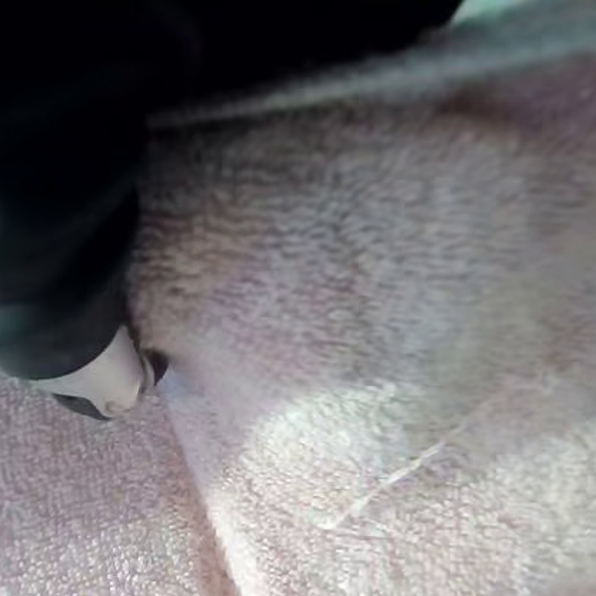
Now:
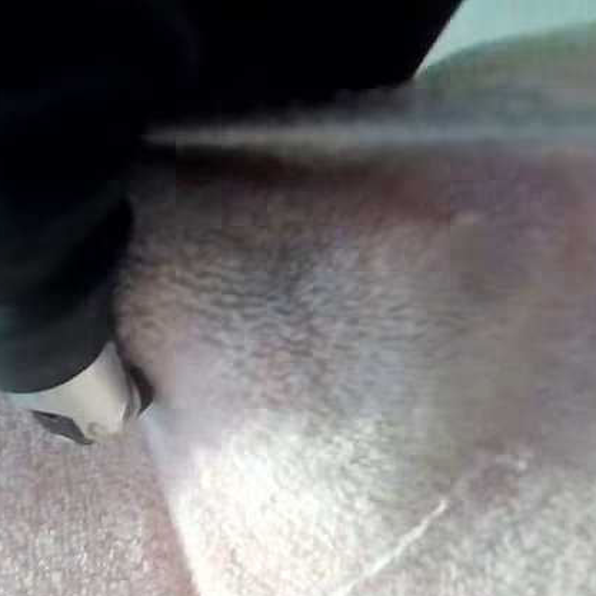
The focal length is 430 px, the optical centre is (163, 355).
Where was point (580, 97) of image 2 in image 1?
out of view
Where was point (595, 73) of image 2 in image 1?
out of view
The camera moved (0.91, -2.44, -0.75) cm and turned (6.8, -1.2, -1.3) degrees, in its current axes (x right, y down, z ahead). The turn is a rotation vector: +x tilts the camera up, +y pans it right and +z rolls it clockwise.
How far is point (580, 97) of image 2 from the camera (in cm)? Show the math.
Match in image 1: out of view, so can't triangulate
Depth ~ 9.7 cm
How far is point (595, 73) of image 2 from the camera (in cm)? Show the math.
Match in image 1: out of view, so can't triangulate
Depth ~ 9.6 cm
